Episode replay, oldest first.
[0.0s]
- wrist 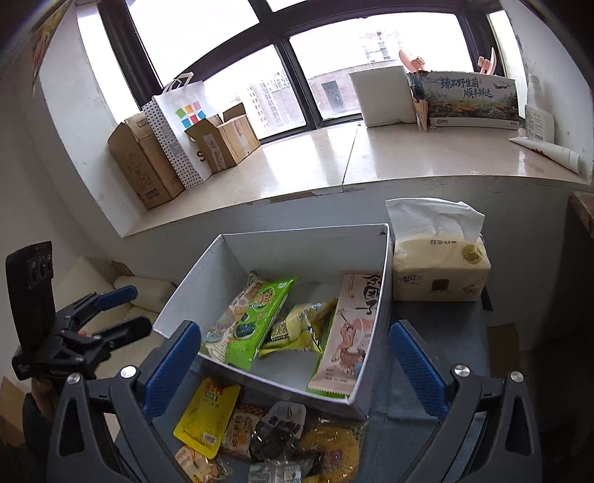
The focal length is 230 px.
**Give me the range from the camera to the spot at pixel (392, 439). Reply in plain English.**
0.175 metres from the camera.

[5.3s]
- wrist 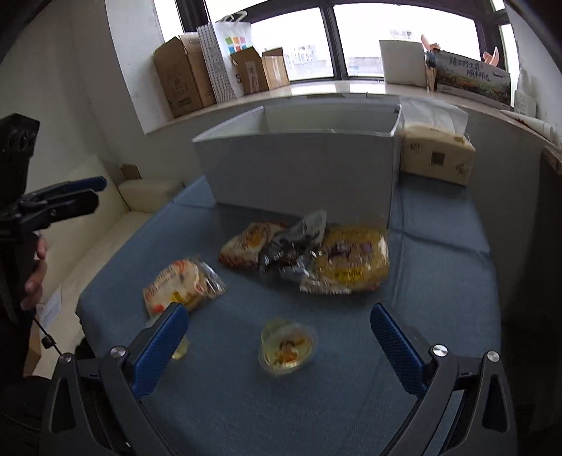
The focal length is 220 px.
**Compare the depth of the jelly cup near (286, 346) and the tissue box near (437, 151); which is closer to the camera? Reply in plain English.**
It looks like the jelly cup is nearer.

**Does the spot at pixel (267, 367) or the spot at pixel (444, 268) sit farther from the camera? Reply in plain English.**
The spot at pixel (444, 268) sits farther back.

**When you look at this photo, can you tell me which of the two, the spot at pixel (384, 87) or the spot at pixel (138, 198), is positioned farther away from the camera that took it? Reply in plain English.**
The spot at pixel (138, 198) sits farther back.

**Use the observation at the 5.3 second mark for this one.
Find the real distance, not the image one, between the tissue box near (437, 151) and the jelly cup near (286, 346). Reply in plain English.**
About 0.360 metres.

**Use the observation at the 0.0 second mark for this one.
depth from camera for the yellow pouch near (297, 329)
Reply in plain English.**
About 0.272 metres.

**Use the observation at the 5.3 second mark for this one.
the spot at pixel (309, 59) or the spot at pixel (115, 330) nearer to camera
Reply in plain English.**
the spot at pixel (115, 330)

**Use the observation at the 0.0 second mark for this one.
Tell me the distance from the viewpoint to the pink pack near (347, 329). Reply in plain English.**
0.267 metres, roughly.

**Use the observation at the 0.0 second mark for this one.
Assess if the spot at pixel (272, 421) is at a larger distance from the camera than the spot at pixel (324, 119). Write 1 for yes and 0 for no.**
0

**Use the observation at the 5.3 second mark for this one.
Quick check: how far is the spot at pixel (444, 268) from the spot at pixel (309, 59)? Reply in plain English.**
Close to 1.077 metres.

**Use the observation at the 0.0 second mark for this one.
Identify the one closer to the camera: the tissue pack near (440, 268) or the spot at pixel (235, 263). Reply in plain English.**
Pretty sure it's the tissue pack near (440, 268).

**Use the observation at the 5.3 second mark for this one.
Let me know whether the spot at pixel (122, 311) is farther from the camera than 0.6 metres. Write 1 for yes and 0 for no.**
0

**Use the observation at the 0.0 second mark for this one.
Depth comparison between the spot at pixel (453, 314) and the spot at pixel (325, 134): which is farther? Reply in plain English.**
The spot at pixel (325, 134) is the farther one.

